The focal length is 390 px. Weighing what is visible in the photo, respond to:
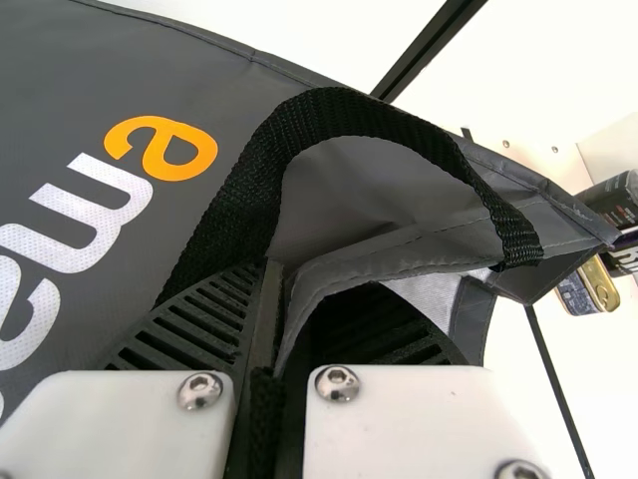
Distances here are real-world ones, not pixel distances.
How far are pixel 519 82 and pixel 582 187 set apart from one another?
29.4cm

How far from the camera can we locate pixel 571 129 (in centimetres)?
66.6

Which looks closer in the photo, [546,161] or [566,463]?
[566,463]

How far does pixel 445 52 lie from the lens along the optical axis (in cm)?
42.0

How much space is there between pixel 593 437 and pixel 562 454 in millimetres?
67

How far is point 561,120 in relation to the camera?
62.7 cm

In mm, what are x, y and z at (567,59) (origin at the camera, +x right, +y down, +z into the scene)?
(308, -215, 476)

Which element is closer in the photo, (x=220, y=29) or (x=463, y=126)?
(x=220, y=29)

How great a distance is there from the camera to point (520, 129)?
62.7 cm

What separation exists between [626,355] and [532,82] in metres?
0.420

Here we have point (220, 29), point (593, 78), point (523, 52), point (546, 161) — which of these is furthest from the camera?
point (546, 161)

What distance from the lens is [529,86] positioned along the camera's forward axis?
0.517 meters

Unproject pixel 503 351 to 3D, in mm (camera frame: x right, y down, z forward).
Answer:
(222, 142, 463)

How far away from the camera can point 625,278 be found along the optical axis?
25.15 inches

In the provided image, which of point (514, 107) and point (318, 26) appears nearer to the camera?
point (318, 26)

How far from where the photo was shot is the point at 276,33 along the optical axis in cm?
35.6

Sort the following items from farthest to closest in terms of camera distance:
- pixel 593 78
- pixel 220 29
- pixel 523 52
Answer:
pixel 593 78
pixel 523 52
pixel 220 29

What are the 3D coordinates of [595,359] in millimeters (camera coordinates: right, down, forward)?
(384, 175, 534)

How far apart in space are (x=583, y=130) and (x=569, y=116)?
0.088 metres

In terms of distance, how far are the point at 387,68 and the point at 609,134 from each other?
50.9 cm

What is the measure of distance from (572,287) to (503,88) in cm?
28.4

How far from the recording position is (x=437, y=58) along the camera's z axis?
426 millimetres

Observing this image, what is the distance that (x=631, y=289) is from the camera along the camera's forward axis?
63.3 cm
